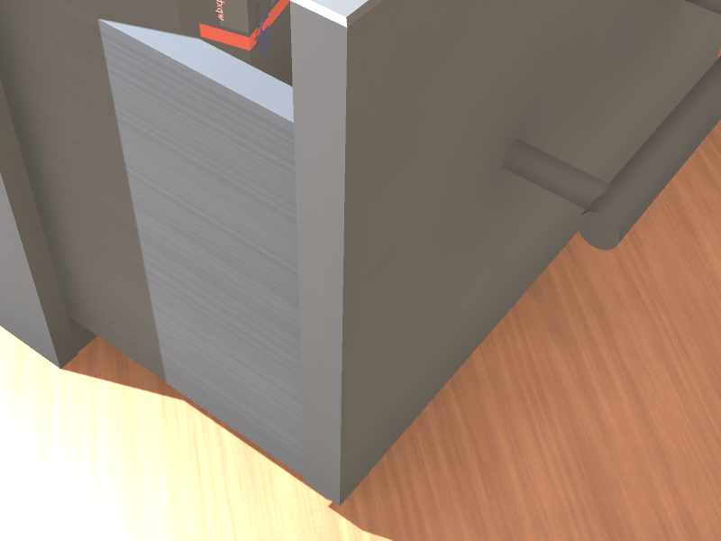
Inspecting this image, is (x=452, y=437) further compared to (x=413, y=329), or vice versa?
(x=452, y=437)

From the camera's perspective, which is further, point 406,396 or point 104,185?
point 406,396

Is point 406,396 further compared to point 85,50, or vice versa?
point 406,396

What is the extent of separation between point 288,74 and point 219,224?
0.16 meters

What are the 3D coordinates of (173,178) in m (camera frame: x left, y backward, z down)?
(0.042, -0.248, -0.021)

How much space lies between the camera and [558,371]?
13.32 inches

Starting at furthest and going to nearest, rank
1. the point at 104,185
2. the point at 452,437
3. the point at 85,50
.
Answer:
the point at 452,437, the point at 104,185, the point at 85,50

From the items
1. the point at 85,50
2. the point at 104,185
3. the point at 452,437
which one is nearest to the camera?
the point at 85,50

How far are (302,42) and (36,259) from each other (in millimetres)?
141

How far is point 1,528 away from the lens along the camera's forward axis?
0.30 metres

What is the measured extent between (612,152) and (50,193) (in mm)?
175

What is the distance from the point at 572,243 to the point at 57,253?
0.555ft

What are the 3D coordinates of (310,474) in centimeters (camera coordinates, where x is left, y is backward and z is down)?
(1.3, -29.5, 5.5)

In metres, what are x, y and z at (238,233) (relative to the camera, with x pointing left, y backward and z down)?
(0.027, -0.245, -0.008)

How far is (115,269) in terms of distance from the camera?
0.974 feet

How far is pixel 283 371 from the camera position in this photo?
272 mm

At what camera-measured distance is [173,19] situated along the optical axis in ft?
1.43

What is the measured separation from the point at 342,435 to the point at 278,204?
0.232ft

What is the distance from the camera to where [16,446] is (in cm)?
31.6

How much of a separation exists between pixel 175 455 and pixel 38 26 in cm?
13.0

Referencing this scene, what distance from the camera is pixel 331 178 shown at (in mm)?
207

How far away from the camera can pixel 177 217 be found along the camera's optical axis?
10.16 inches

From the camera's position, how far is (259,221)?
236mm
